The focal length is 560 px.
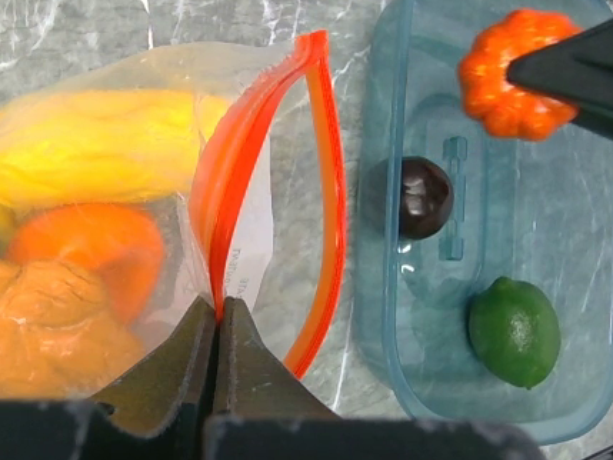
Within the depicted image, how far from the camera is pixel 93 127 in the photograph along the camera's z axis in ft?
0.739

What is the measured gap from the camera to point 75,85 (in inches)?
12.81

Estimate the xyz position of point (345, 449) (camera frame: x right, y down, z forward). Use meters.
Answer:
(0.002, 0.013, 0.032)

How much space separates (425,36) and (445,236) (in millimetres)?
170

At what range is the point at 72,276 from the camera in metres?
0.221

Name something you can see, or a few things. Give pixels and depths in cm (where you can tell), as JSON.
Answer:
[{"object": "yellow fruit", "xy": [92, 146], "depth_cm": 22.5}, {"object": "orange-red zipper", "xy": [329, 193]}, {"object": "orange fruit", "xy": [85, 253], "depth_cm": 23.1}]

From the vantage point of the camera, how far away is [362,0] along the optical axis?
0.454m

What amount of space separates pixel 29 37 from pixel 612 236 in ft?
1.876

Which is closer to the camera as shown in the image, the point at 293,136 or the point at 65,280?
the point at 65,280

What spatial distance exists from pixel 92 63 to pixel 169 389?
305 mm

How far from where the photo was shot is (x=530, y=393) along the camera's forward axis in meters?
0.518

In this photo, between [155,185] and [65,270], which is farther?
[155,185]

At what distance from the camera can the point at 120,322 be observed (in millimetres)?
232

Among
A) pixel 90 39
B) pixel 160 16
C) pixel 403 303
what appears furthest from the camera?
pixel 403 303

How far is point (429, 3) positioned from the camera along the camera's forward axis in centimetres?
49.3

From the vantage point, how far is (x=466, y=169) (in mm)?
502

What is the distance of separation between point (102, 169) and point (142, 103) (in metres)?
0.033

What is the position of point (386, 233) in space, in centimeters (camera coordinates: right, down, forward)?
(5.3, 0.3, 38.4)
